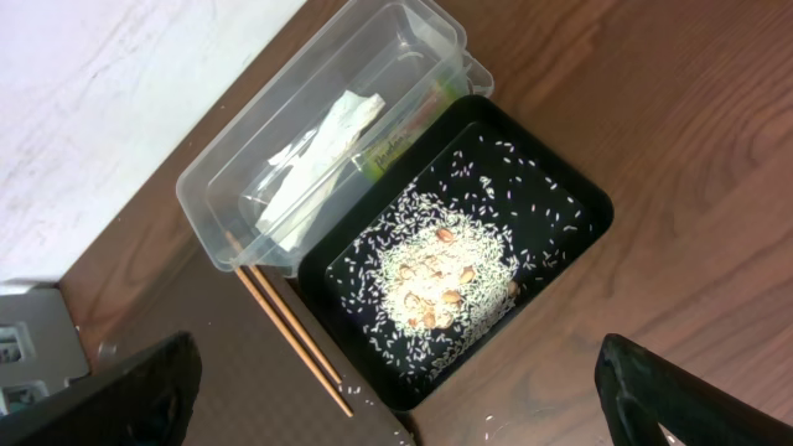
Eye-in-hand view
Query: Determine the length of the black tray. Use m.
Result: 0.287 m.
Query: Estimate the black tray's real width, not how big it looks in the image. Use m.
Result: 0.190 m.
Query: Can you see whether the black tray or the chopstick seen at (295, 342) is farther from the camera?
Result: The chopstick.
